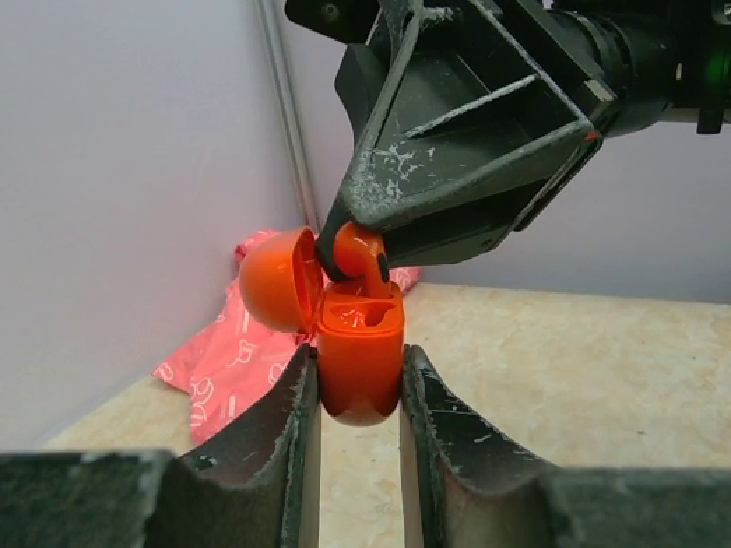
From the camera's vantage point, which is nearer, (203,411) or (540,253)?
(203,411)

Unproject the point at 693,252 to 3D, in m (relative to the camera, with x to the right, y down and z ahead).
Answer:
(0.432, -0.028, 0.717)

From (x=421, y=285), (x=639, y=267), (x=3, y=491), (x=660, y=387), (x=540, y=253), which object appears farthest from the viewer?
(x=421, y=285)

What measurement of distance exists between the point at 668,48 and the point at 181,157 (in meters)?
0.694

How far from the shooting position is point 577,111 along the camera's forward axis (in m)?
0.160

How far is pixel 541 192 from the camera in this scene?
0.183 m

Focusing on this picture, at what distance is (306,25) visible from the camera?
249 mm

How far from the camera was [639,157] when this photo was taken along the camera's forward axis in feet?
2.321

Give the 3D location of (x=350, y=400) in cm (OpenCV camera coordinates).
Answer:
(-0.3, 2.8, 12.1)

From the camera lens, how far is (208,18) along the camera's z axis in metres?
0.819

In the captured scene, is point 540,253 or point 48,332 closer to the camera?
point 48,332

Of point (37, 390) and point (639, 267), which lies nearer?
point (37, 390)

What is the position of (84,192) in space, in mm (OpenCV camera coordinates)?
(-352, -102, 681)

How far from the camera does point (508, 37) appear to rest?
0.169 m

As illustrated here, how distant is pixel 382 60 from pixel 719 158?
2.017ft

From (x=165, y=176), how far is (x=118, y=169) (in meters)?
0.073

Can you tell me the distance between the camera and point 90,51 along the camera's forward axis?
67.2 centimetres

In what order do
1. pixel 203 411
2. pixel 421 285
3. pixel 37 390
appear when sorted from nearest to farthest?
pixel 203 411 → pixel 37 390 → pixel 421 285

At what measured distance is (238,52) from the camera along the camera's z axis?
0.872 m

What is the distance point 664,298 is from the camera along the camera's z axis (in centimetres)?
75.7

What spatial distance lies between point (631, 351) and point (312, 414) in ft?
1.977

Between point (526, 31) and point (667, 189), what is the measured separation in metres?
0.624

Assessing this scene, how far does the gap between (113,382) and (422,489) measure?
739 millimetres
